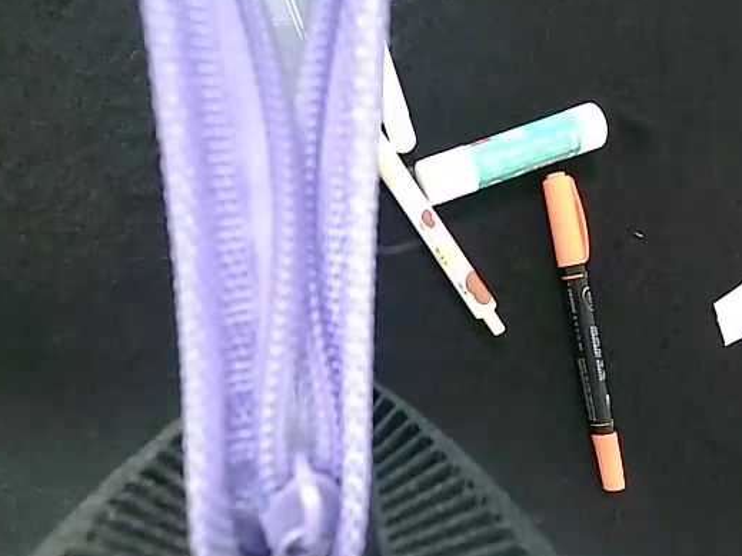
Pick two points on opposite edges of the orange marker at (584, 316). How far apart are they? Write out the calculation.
True span ≈ 13.8 cm
Endpoints: (559, 174), (616, 490)
Span in pixels = √((616 − 559)² + (490 − 174)²) = 321 px
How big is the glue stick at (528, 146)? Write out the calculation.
True span ≈ 8.1 cm
Endpoints: (420, 185), (605, 120)
Span in pixels = √((605 − 420)² + (185 − 120)²) = 196 px
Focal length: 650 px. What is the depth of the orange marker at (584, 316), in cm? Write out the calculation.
Depth = focal length × true span ÷ span in pixels = 650 × 13.8 ÷ 321 = 27.9 cm
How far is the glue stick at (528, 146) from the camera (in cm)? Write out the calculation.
Depth = focal length × true span ÷ span in pixels = 650 × 8.1 ÷ 196 = 26.9 cm
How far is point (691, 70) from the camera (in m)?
0.288
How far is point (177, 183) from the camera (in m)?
0.087
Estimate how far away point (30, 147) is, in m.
0.261
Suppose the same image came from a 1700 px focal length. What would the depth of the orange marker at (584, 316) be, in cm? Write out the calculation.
Depth = focal length × true span ÷ span in pixels = 1700 × 13.8 ÷ 321 = 73.1 cm
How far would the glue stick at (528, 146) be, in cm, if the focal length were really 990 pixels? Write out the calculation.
Depth = focal length × true span ÷ span in pixels = 990 × 8.1 ÷ 196 = 40.9 cm
